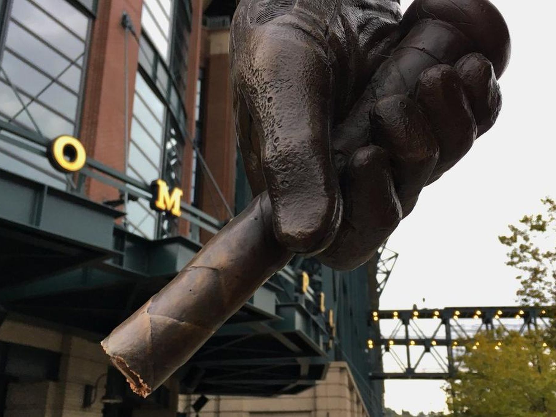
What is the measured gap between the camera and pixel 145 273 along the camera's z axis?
38.3ft

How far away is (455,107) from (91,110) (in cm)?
1455

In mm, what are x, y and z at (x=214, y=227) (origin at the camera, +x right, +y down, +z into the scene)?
(-1453, 433, 15241)

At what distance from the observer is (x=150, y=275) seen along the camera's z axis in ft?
38.1

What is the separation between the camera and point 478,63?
173 centimetres

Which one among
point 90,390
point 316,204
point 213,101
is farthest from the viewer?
point 213,101

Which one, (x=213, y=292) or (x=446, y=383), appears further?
(x=446, y=383)

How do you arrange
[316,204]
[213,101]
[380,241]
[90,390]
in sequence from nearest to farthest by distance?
[316,204] → [380,241] → [90,390] → [213,101]

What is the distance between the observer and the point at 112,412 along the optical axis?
1785cm

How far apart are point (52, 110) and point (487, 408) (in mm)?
14391

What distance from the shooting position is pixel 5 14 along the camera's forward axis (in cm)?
1362

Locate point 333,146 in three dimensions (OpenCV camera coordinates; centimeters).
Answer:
(15, -16, 174)

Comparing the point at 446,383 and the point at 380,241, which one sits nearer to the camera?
the point at 380,241

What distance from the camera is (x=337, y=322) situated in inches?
1211

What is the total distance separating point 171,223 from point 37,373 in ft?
20.8

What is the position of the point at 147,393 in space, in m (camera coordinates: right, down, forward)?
(-0.30, 0.42, 1.54)

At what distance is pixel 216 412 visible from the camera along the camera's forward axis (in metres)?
27.2

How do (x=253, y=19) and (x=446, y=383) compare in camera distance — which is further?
(x=446, y=383)

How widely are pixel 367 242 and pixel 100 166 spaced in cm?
1035

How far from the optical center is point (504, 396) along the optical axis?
1818 cm

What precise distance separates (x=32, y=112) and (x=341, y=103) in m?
13.3

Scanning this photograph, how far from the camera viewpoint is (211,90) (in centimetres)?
3285

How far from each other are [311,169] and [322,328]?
17.6 metres
